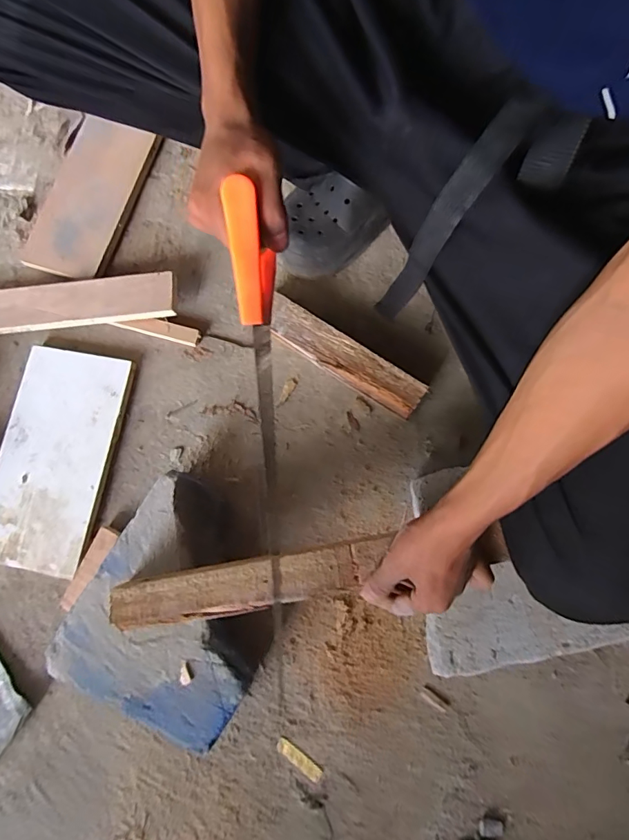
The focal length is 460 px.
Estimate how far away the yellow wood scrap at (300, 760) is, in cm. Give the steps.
Edge pixels: (277, 741), (321, 780)
Real size ≈ 6.6 cm
Size in pixels = sqrt((321 - 277)^2 + (780 - 741)^2) = 59 px
Depth = focal length * real size / size in pixels = 460 * 6.6 / 59 = 51.5 cm
